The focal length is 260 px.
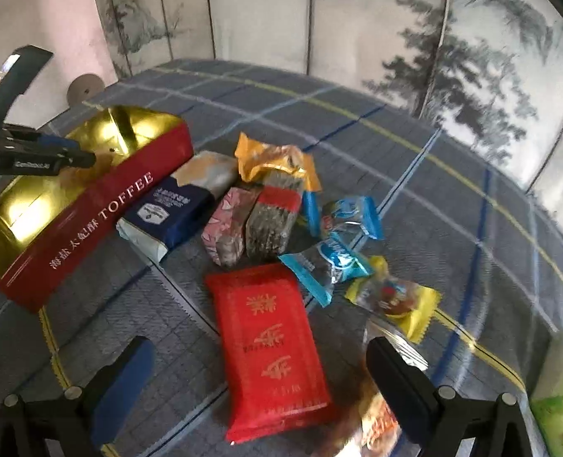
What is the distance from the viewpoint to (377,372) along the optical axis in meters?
0.085

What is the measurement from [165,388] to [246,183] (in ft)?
0.612

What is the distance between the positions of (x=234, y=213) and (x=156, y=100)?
0.403m

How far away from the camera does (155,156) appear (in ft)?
0.718

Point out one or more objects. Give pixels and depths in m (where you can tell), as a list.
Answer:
- clear brown-filled packet (361, 433)
- red packet (273, 349): 0.140 m
- yellow candy (399, 299): 0.156 m
- navy-and-white packet (164, 215): 0.200 m

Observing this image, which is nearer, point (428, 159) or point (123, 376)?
point (123, 376)

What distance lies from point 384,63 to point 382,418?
96.1 cm

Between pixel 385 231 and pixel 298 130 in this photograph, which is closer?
pixel 385 231

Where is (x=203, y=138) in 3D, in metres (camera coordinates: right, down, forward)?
(-0.098, -0.120, 0.313)

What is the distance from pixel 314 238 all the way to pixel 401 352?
0.368ft

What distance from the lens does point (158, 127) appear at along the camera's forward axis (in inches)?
10.75

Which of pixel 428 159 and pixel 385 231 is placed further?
pixel 428 159

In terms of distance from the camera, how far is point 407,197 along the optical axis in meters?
0.252

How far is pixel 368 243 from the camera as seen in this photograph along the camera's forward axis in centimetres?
21.0

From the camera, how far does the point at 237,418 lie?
0.115 meters

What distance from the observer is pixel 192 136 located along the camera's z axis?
317mm

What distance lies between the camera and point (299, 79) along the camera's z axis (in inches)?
18.84

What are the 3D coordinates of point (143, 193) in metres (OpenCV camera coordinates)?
(-0.132, -0.038, 0.224)
